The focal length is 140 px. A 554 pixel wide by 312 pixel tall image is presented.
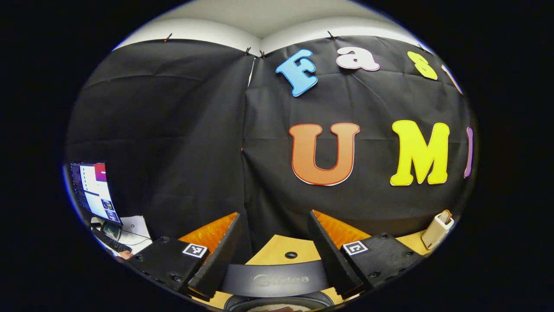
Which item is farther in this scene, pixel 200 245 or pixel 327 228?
pixel 327 228

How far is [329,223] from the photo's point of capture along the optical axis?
0.108 m

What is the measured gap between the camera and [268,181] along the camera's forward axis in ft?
2.156

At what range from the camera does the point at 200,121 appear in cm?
61.1

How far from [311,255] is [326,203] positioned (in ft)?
0.903

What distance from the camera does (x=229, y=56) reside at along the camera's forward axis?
0.638m

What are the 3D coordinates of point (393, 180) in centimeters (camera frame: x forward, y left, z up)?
(37.3, -44.2, -10.2)

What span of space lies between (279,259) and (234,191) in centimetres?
45.2

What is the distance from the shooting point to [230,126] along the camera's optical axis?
70.3cm

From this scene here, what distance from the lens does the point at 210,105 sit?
63.6 centimetres

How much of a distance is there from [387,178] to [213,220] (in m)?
0.860

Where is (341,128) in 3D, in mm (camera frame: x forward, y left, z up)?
(509, -270, 133)

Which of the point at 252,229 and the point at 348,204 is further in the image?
the point at 252,229

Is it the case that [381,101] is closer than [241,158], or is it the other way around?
[381,101]

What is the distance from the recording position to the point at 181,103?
52.7cm

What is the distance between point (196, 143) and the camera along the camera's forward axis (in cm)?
60.8

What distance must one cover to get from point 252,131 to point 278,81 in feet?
1.255
